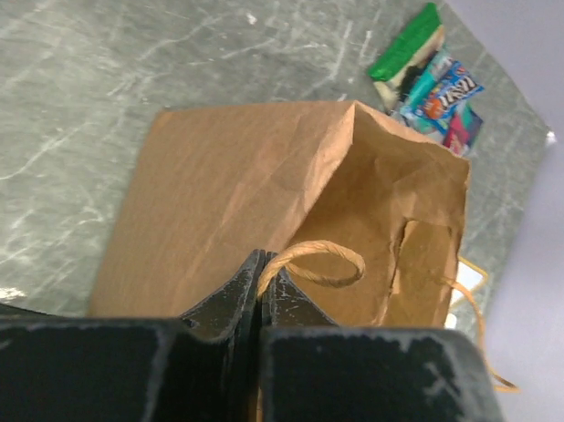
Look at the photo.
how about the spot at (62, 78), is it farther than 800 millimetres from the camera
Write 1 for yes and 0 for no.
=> 0
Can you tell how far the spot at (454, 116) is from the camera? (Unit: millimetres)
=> 580
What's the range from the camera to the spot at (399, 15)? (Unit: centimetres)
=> 60.2
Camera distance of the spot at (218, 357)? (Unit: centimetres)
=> 4.8
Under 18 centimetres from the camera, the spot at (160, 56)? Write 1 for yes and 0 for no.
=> 0
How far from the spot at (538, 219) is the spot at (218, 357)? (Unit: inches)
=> 41.1
